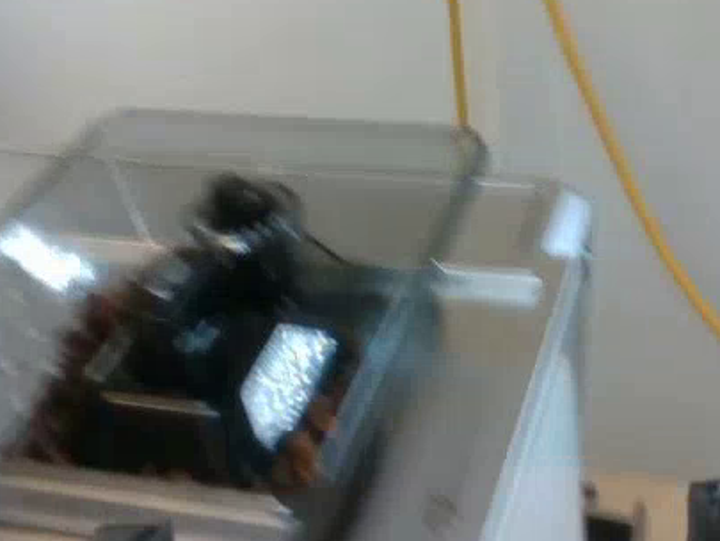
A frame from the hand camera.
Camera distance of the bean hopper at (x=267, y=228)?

About 33 cm

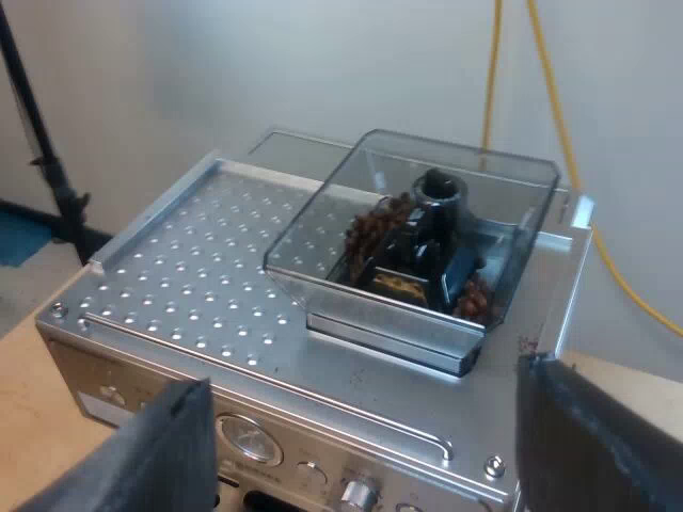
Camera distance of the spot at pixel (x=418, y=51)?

About 116 cm

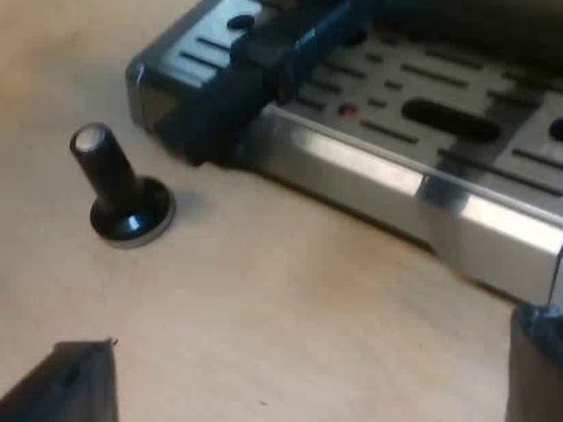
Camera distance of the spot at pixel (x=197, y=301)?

About 46 cm

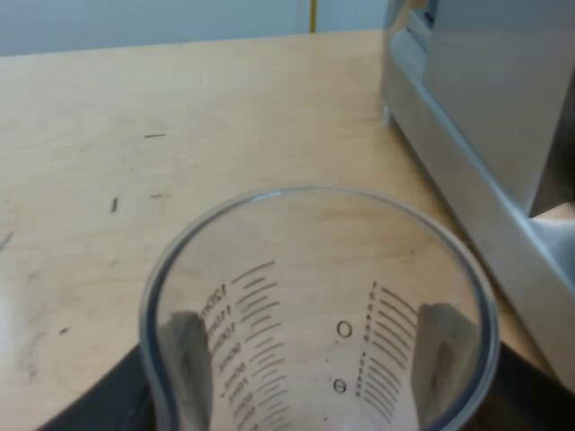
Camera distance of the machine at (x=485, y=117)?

About 23 cm

